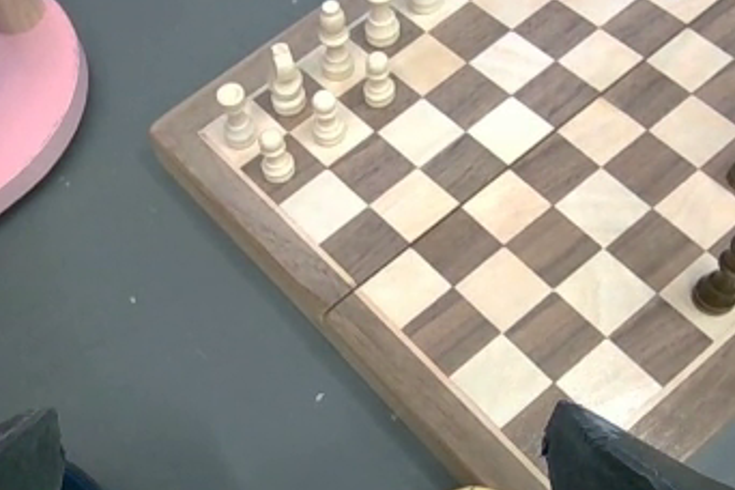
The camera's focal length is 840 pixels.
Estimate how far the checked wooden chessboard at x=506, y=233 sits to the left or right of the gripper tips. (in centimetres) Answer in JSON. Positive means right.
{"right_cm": 9.1}
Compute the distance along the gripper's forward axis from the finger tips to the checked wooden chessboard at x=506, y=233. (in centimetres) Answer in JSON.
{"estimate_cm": 19.1}
